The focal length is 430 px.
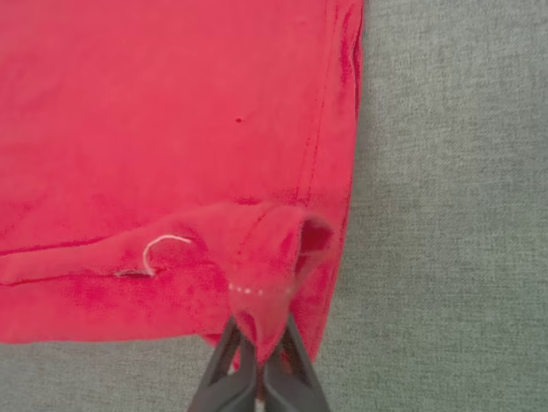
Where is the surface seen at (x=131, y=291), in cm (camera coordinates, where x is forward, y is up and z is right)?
(17.6, -3.6, -6.0)

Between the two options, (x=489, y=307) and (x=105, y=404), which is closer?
(x=489, y=307)

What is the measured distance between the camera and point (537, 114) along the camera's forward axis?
0.157 metres

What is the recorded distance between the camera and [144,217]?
18.7 cm

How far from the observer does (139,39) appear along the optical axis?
22.3 cm

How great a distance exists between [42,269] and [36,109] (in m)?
0.099

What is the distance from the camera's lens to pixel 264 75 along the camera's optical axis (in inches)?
7.50

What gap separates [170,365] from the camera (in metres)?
0.179

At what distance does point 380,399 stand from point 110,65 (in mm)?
201

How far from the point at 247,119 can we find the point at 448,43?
0.084m

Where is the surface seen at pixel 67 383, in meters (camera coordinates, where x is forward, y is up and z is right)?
(0.197, -0.085, -0.100)

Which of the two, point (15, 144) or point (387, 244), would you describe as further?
point (15, 144)

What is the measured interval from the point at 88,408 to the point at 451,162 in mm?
187

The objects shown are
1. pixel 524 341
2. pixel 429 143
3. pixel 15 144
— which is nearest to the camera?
pixel 524 341

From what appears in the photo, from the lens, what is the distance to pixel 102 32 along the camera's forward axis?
23.6 cm

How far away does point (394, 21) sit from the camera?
0.623 ft

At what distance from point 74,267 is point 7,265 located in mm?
39

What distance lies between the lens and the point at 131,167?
0.198 metres

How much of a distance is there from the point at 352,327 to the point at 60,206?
14.6 centimetres

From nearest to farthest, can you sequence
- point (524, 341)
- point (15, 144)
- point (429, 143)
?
point (524, 341) → point (429, 143) → point (15, 144)

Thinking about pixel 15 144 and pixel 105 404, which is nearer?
pixel 105 404

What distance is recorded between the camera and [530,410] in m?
0.132

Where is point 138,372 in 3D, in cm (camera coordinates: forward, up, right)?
(18.4, -7.4, -6.0)
